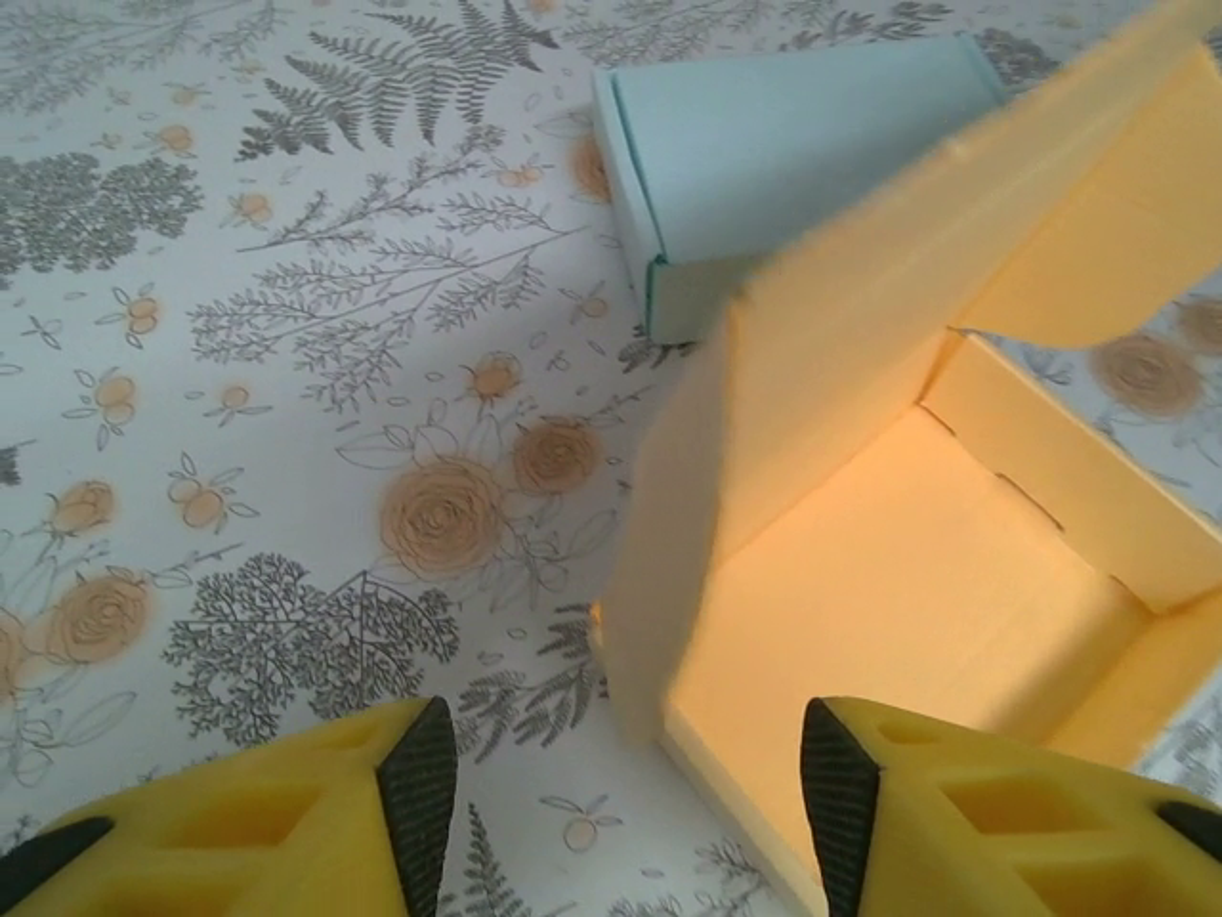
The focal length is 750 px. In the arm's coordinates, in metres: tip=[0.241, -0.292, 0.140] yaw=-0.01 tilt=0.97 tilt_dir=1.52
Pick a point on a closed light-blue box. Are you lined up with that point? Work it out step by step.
Closed light-blue box: at (781, 153)
Where the gripper would land if lowered straight down: (606, 812)
Gap right in the picture ≈ 0.063 m
Gap up in the picture ≈ 0.208 m
Picture right, in the arm's axes = (cos(yaw), sin(yaw)) = (cos(-0.01), sin(-0.01)) = (1.000, -0.010)
Picture up, in the arm's axes = (-sin(yaw), cos(yaw)) = (0.010, 1.000)
Move = gap right × picture right + gap up × picture up = 0.063 × (1.000, -0.010) + 0.208 × (0.010, 1.000) = (0.065, 0.207) m
Target = tip + move = (0.241, -0.292) + (0.065, 0.207) = (0.306, -0.085) m
Length of the move = √(0.065² + 0.207²) = 0.217 m
Lined up (within 0.02 m)? 0.217 ≥ 0.02, so no
